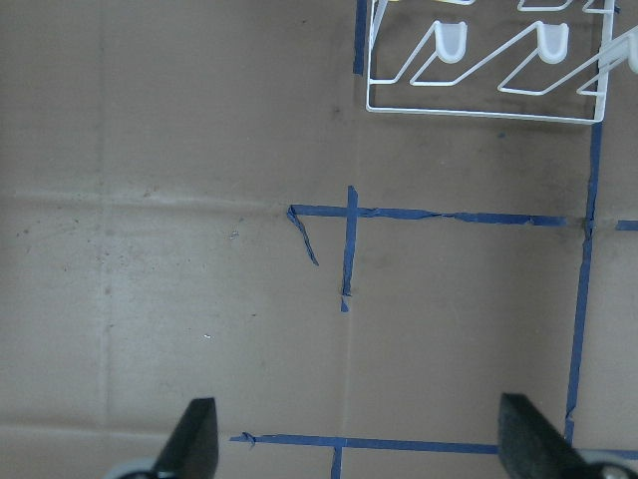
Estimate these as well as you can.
Q: Figure out whether the surface at (559, 461) or the surface at (211, 393) is nearer the camera. Reply in plain English.
A: From the camera's viewpoint, the closer of the surface at (211, 393) and the surface at (559, 461) is the surface at (559, 461).
Q: How much is the distance from the surface at (559, 461) to the surface at (247, 346)? Reply in plain English.
A: A straight line from the surface at (559, 461) to the surface at (247, 346) would be 39.4 centimetres long.
Q: How far into the scene is the surface at (247, 346), counting from the camera? Reply in plain English.
A: In camera coordinates, the surface at (247, 346) has a depth of 47.5 centimetres.
Q: How far is the surface at (360, 156) from where the picture was taken? Reply in plain English.
A: The surface at (360, 156) is at a depth of 45.8 centimetres.
Q: Please report the distance between the lens and the surface at (269, 425). Reply in plain English.
A: The range from the camera to the surface at (269, 425) is 48.1 centimetres.
Q: In this picture, how far from the camera is the surface at (131, 354)? Reply in plain English.
A: The estimated depth of the surface at (131, 354) from the camera is 47.7 centimetres.
